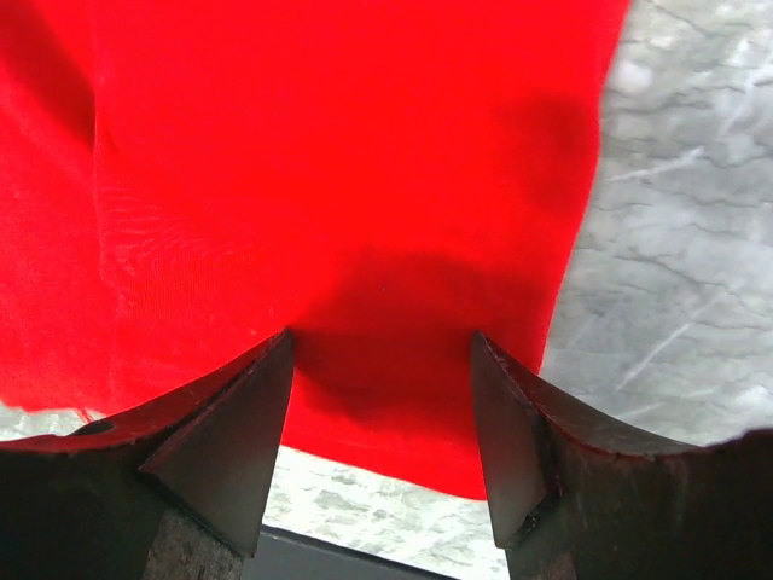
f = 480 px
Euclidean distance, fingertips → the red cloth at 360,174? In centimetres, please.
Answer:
Straight-line range from the fingertips to the red cloth at 360,174: 5.3 cm.
